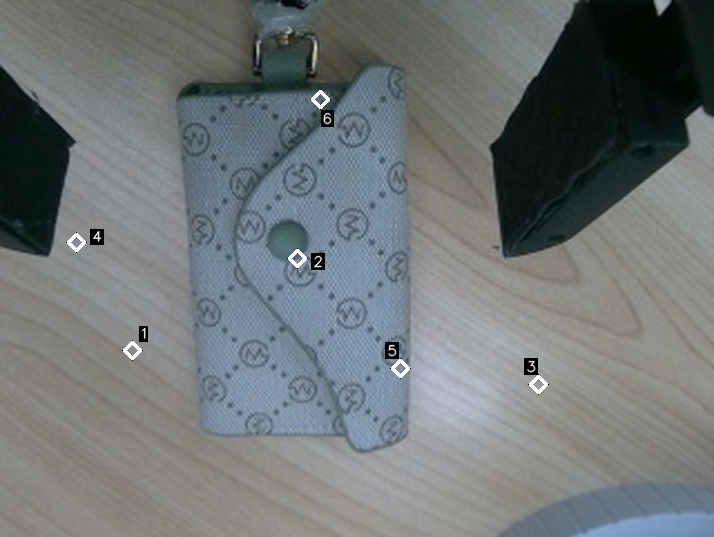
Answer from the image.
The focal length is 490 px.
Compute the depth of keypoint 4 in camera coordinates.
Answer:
About 0.150 m.
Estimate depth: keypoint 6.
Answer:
Around 0.127 m.
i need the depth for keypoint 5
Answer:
Roughly 0.142 m.
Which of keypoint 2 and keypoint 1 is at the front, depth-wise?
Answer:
Keypoint 2, I think.
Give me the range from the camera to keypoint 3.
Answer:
Roughly 0.168 m.
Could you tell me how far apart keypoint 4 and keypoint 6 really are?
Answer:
They're about 0.091 m apart.
